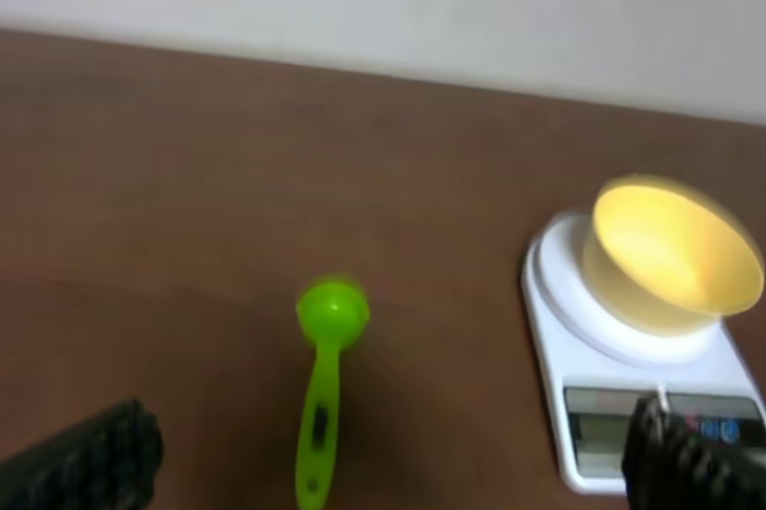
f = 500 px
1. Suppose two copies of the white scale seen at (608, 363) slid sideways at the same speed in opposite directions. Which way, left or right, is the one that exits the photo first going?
Right.
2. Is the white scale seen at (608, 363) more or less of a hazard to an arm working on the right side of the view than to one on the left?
More.
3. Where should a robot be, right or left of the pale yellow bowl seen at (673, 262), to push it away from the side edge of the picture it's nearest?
Right.
